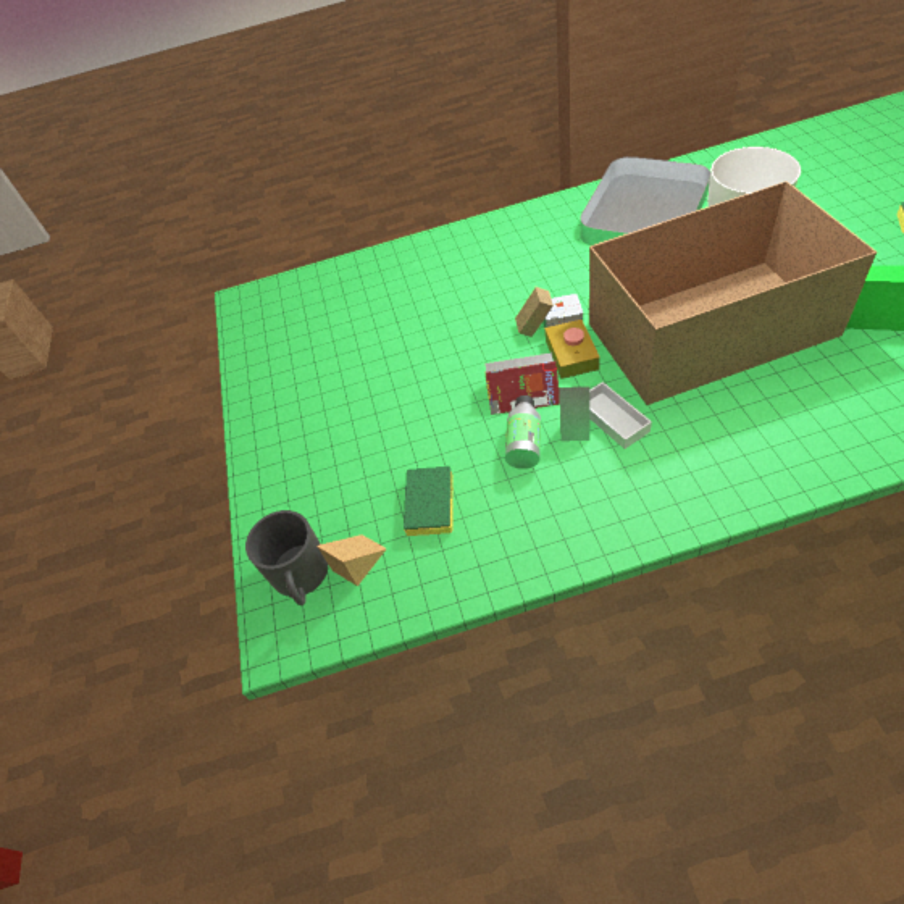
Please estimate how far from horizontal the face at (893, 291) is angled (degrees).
90 deg
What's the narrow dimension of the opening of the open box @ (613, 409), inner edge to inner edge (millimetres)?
48 mm
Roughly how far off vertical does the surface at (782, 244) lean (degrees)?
0 deg
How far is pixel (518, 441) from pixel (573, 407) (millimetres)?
100 mm
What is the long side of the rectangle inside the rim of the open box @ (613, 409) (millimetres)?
105 mm
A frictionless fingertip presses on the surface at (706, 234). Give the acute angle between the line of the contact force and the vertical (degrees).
90 deg
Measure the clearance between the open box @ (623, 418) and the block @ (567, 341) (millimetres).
48 mm
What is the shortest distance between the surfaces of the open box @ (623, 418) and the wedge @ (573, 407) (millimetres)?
8 mm
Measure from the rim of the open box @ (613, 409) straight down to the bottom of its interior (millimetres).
22 mm
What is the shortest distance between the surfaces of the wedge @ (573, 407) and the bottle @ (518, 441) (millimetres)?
30 mm
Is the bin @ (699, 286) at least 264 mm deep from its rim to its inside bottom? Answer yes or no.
no
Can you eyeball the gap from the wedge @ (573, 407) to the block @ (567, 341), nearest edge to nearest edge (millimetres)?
100 mm
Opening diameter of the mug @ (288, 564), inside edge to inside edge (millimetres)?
81 mm
